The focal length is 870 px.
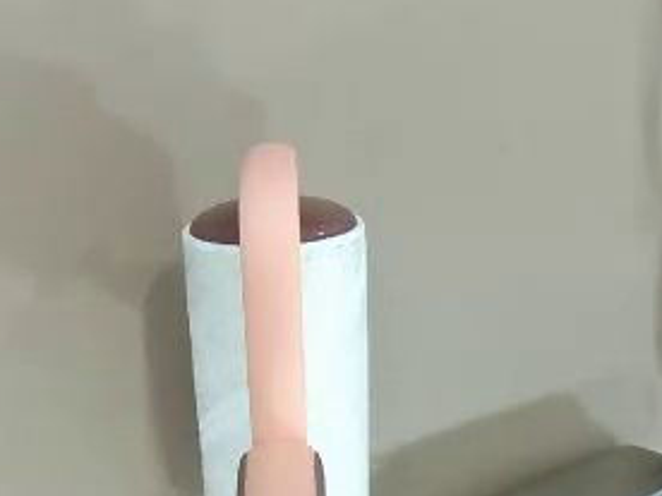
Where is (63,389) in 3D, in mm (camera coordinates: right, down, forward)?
(-73, 38, 229)

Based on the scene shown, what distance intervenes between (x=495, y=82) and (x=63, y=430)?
0.19 metres

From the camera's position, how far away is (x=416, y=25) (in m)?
0.28

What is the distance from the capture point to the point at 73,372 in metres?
0.23

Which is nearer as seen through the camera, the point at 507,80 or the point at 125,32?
the point at 125,32

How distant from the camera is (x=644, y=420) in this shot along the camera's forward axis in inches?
15.90

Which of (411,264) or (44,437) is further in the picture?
(411,264)

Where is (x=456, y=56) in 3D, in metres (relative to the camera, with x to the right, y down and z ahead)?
(0.043, -0.066, 0.294)

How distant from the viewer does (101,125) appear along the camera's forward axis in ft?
0.74

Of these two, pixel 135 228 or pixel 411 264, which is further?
pixel 411 264

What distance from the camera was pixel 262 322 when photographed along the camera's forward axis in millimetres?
163

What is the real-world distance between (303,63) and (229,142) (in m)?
0.03

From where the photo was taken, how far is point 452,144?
0.30m

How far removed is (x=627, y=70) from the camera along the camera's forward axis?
351mm

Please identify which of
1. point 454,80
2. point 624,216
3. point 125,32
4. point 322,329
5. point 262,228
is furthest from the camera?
point 624,216

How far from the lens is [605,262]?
36.2cm

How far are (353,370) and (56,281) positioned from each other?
8.6 centimetres

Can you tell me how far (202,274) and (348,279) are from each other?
3.2 centimetres

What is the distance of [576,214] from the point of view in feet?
1.13

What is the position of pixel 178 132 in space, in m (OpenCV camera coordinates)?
(-0.042, -0.032, 0.238)

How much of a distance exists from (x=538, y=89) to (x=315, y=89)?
102 mm

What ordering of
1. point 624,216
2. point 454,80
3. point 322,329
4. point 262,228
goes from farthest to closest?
point 624,216
point 454,80
point 322,329
point 262,228

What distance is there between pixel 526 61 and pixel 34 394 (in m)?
0.21
